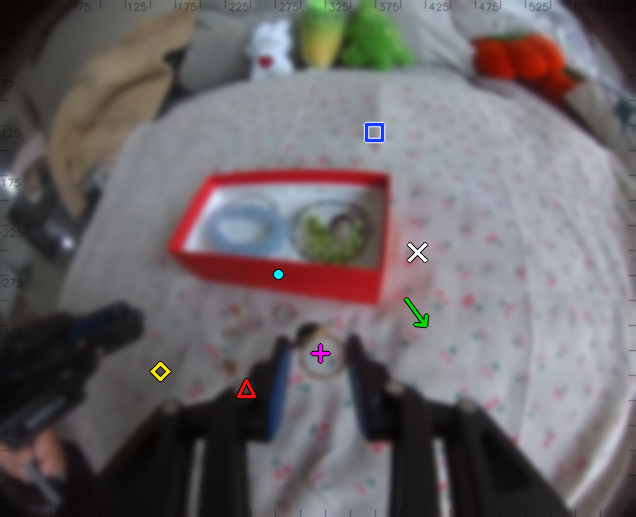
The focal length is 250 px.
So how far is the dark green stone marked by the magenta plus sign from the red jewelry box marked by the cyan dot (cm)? 6.8
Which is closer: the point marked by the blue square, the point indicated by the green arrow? point indicated by the green arrow
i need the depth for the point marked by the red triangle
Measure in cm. 7.7
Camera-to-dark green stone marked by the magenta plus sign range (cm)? 18.1
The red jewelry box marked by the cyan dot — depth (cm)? 17.6
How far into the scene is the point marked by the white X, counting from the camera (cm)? 20.5
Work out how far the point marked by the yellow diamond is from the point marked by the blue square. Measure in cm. 37.0
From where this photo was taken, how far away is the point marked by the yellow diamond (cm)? 19.0
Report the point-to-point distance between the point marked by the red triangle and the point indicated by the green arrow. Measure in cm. 14.1
